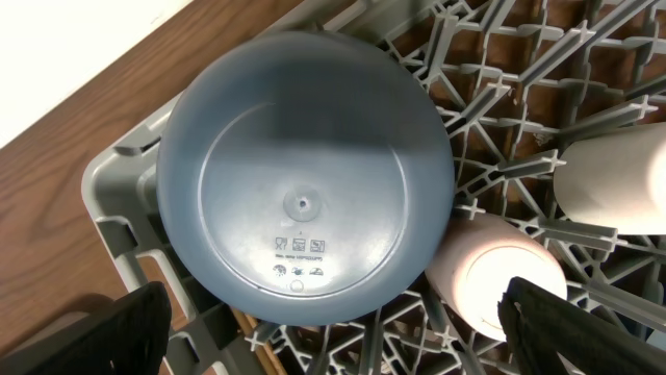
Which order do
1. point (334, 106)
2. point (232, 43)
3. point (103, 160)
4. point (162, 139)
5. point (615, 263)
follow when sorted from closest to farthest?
point (334, 106)
point (162, 139)
point (103, 160)
point (615, 263)
point (232, 43)

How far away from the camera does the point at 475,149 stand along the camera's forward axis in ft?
0.904

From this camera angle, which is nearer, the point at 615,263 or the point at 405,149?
the point at 405,149

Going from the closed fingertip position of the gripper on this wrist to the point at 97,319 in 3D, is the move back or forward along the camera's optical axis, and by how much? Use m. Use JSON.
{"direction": "back", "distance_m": 0.021}

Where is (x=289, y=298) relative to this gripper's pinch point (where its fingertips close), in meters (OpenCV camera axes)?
(-0.024, 0.034, 0.112)

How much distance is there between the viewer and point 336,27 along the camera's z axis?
245 millimetres

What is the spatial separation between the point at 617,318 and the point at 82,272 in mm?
482

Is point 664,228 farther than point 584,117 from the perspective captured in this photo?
No

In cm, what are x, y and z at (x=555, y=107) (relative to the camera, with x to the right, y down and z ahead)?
(18.0, -6.3, 26.8)

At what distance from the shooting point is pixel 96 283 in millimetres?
346

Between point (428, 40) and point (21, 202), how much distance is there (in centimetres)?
45.5

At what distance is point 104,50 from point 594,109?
0.459 metres

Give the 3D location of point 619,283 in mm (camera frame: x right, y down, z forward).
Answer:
(219, 74, 253)

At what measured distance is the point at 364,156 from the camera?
185 mm

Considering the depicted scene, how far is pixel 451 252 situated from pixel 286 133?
117 mm

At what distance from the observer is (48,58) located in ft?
1.197

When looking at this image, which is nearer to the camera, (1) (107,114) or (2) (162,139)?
(2) (162,139)

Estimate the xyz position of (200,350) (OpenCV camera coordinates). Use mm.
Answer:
(-93, 118, 241)

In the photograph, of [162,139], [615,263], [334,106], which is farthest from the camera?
[615,263]

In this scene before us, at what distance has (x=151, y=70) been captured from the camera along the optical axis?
1.138 ft

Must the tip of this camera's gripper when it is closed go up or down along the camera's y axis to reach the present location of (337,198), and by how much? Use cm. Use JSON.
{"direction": "up", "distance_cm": 2.8}

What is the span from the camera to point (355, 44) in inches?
7.53

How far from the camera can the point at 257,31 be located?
0.328m

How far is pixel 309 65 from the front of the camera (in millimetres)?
181

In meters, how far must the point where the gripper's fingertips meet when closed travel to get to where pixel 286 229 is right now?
0.103

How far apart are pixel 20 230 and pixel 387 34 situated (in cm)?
43.4

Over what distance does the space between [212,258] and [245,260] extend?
2.0 cm
